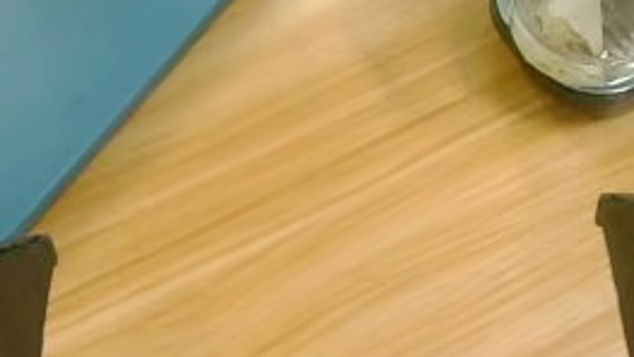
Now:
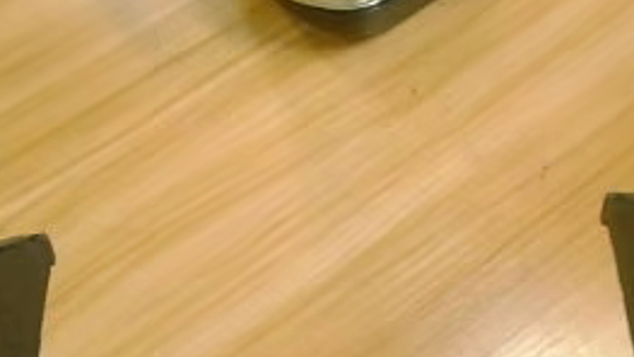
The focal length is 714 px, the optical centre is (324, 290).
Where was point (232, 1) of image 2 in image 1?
[483, 67]
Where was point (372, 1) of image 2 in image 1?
[623, 86]
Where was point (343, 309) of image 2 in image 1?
out of view
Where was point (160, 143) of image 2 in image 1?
[402, 197]
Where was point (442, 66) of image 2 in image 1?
out of view
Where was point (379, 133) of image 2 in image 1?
hidden
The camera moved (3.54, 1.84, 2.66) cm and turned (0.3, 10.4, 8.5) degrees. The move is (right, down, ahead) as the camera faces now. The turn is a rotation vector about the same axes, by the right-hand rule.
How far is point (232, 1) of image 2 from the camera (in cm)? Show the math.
In image 1: (483, 67)
Lens distortion: small
Corrected for the turn = (483, 67) rotated by (-0.3, -10.4, -8.5) degrees = (318, 64)
Parallax in x = 318 - 232 = 86 px
Pixels from centre = 318 - 324 = -6 px
Depth = (focal length * move right - pixels from centre * move ahead) / parallax = (714 * 3.54 - (-6) * 2.66) / 86 = (2527.56 - (-15.96)) / 86 = 2543.52 / 86 = 29.6 cm
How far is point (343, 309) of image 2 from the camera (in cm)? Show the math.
In image 1: out of view, so can't triangulate
Estimated depth ≈ 26.2 cm
